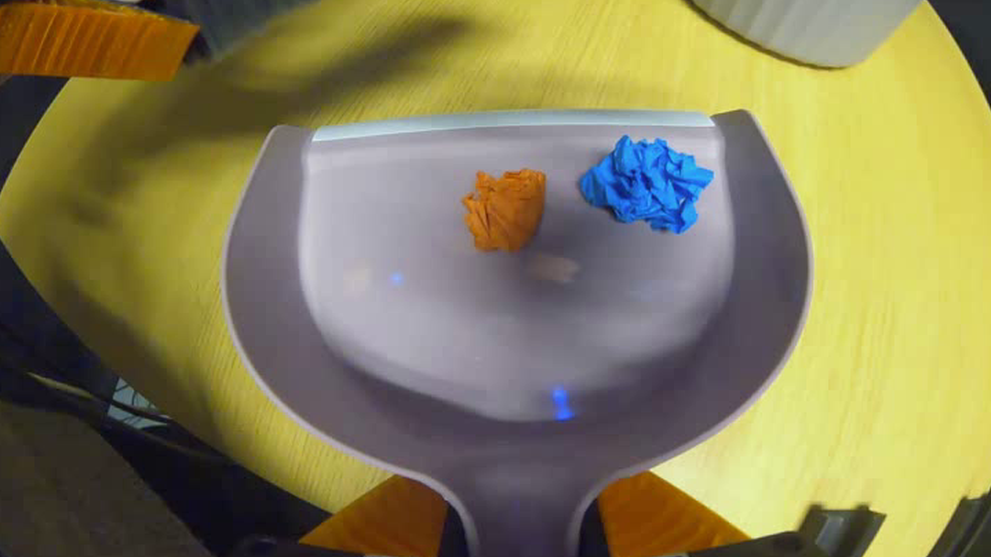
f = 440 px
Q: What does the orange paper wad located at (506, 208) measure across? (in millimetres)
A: Probably around 32 mm.
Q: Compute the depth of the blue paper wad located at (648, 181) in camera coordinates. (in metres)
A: About 0.169 m.
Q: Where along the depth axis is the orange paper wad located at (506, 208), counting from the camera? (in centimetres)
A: It's roughly 17.6 cm from the lens.
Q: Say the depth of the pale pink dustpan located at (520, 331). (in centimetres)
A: Maybe 16.8 cm.
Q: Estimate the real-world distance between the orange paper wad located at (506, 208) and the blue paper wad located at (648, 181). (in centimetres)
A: About 5.9 cm.
